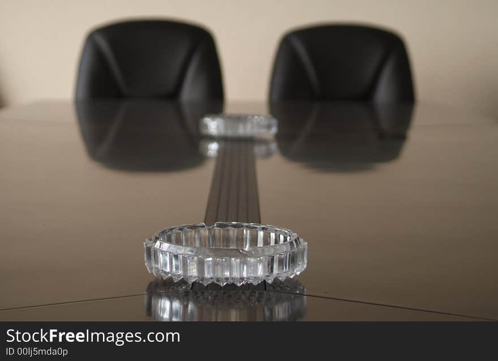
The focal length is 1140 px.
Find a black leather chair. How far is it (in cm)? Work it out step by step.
Position in the image: (149, 62)
Edges: (80, 62), (218, 62)
Size in the image = 218 - 80 = 138 px
True size ~ 52.2 cm
Depth = focal length * true size / size in the image = 1140 * 52.2 / 138 = 431.2 cm
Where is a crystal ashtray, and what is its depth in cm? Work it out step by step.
Position in the image: (225, 253)
Edges: (145, 253), (307, 253)
Size in the image = 307 - 145 = 162 px
True size ~ 14.4 cm
Depth = focal length * true size / size in the image = 1140 * 14.4 / 162 = 101.3 cm
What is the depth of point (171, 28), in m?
4.363
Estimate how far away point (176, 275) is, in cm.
100.6
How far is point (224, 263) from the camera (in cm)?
99.2
